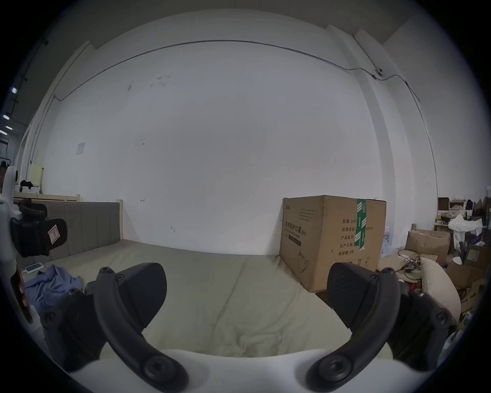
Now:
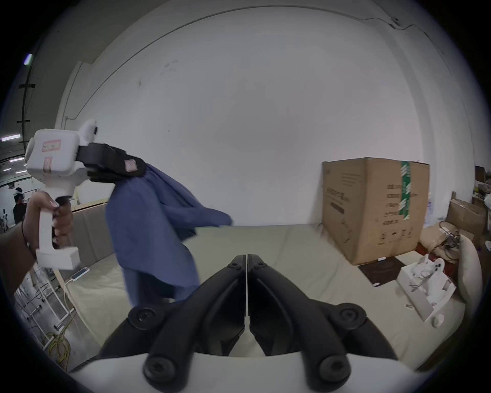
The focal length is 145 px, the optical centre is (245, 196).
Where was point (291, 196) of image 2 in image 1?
[250, 227]
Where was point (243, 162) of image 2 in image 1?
[208, 189]
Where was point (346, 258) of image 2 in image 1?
[303, 287]
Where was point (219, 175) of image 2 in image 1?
[182, 198]
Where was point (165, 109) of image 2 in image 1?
[145, 122]
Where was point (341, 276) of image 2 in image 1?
[298, 303]
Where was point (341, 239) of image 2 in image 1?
[298, 269]
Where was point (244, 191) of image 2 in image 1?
[205, 217]
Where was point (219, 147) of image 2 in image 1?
[188, 171]
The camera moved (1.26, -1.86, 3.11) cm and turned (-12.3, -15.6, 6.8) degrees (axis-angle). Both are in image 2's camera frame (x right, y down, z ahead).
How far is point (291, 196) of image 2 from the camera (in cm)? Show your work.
Same point in image 1: (250, 227)
Lens distortion: small
Without the rotation = (250, 227) rotated by (12.3, 15.6, -6.8) degrees = (292, 193)
Disparity in y = 193 - 196 = -3 px, too small to triangulate
Depth ≈ 112.3 cm
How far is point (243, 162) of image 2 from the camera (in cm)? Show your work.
Same point in image 1: (208, 189)
Lens distortion: small
Without the rotation = (208, 189) rotated by (12.3, 15.6, -6.8) degrees = (245, 160)
Disparity in x = 245 - 243 = 2 px, too small to triangulate
Depth ≈ 114.4 cm
